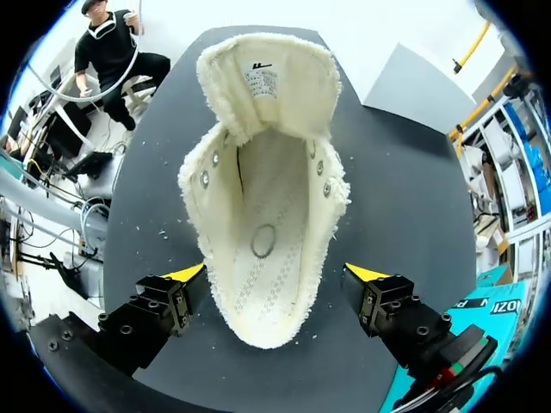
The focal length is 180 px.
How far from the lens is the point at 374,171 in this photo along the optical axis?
21.9 centimetres

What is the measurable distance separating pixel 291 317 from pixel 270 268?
0.05 metres

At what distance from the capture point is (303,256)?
148mm

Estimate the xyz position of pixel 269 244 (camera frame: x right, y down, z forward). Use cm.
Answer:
(-0.7, 3.8, 16.8)

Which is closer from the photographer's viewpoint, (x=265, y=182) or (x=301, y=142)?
(x=265, y=182)

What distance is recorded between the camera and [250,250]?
165 millimetres

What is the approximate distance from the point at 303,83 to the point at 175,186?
171mm

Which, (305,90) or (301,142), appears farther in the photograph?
(301,142)

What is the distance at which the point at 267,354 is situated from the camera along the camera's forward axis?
0.457 ft

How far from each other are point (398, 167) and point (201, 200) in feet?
0.88

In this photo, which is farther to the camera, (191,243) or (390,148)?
(390,148)

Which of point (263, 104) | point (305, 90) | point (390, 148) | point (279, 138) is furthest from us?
point (390, 148)

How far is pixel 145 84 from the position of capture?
3.680 feet

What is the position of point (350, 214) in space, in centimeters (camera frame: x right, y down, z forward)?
(8.5, 1.2, 19.7)

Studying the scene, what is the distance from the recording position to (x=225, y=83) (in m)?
0.09

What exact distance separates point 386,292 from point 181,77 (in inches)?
16.03

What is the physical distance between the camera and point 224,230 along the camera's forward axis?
0.430 ft

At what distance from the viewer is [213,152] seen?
105 millimetres

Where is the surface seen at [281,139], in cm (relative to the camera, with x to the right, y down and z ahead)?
(0.6, -7.7, 20.7)

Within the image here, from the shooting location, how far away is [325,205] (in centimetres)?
10.2

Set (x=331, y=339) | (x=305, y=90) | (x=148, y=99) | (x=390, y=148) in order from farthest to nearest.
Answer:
1. (x=148, y=99)
2. (x=390, y=148)
3. (x=331, y=339)
4. (x=305, y=90)

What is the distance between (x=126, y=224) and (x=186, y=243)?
9.2 cm

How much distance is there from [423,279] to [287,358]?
0.21 m
